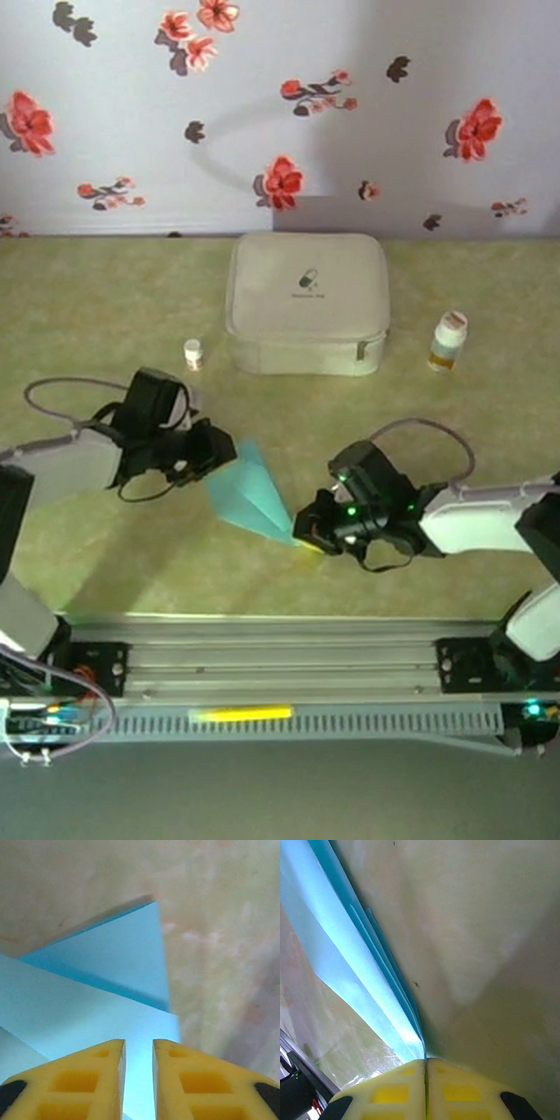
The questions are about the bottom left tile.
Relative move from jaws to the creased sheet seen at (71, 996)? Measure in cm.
2.6cm left; 0.3cm up; 1.6cm forward

